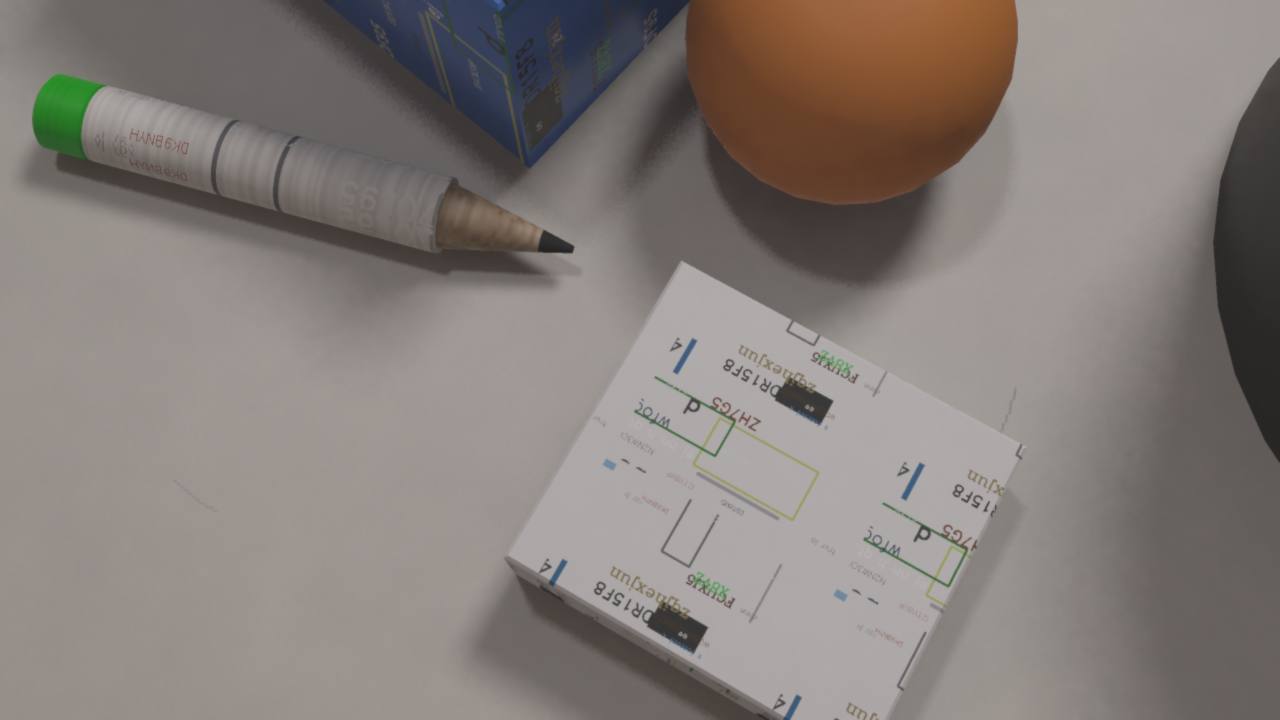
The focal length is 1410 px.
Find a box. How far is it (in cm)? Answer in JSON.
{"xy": [765, 508], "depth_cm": 30.0}
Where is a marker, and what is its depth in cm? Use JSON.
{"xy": [276, 170], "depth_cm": 33.3}
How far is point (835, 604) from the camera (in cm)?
29.5
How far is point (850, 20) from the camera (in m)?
0.289
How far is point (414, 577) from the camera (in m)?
0.326
